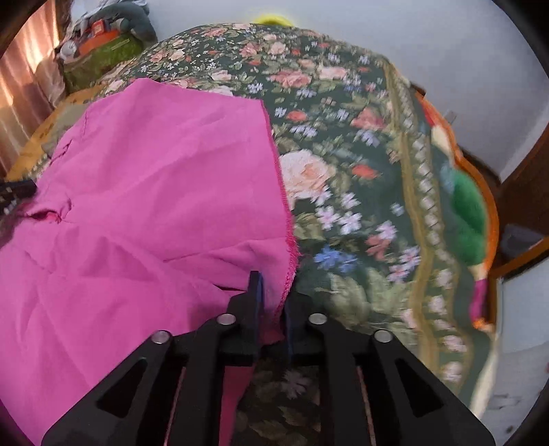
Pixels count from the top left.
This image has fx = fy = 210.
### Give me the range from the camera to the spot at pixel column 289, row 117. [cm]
approximately 22.1 centimetres

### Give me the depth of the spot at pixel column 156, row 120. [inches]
approximately 6.7 inches

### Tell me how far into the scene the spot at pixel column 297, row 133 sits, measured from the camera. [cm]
approximately 17.7 centimetres

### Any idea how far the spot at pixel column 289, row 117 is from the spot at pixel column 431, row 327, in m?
approximately 0.240 metres

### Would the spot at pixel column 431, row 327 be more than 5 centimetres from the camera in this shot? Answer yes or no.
yes

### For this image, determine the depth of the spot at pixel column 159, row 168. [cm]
approximately 13.9 centimetres

